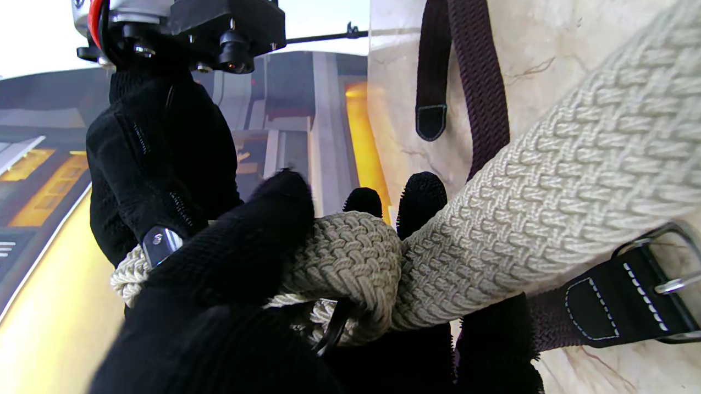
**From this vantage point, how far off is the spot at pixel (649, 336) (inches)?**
4.8 in.

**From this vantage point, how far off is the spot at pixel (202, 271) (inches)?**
2.4 in.

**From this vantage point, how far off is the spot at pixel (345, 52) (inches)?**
37.6 in.

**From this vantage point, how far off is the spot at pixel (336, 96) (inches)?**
34.5 in.

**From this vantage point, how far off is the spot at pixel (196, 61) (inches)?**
6.8 in.

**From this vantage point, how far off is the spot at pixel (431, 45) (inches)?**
11.5 in.

